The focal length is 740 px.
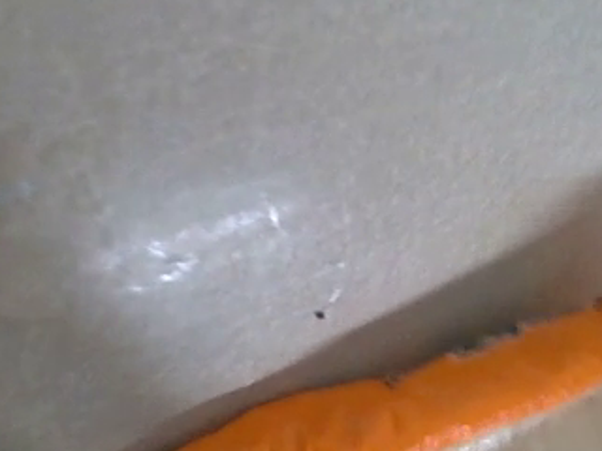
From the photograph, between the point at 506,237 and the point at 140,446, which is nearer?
the point at 140,446

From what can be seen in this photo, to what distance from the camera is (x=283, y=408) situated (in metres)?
0.09

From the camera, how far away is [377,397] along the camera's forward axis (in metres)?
0.09

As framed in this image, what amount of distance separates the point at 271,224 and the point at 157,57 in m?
0.02

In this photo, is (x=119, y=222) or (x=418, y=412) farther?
(x=418, y=412)

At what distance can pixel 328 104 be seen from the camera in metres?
0.08

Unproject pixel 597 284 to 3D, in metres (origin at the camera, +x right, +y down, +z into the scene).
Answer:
(0.046, 0.010, 0.122)

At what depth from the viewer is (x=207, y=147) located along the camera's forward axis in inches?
2.98

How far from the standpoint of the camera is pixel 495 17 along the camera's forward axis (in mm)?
90

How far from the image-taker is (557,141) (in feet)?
0.34

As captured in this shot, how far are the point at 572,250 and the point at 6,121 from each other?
0.277ft

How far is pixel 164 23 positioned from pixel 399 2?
2.7 centimetres

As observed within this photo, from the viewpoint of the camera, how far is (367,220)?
0.299 ft

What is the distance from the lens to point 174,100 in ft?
0.24

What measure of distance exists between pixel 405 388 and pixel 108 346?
4.0 cm

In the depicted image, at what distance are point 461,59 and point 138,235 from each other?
43mm

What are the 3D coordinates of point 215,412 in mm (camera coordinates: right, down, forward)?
(-11, 23, 89)

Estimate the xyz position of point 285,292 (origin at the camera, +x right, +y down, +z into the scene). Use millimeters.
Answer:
(-2, 8, 88)

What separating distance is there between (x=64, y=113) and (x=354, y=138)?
1.31 inches

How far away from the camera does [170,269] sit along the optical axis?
7.8 centimetres
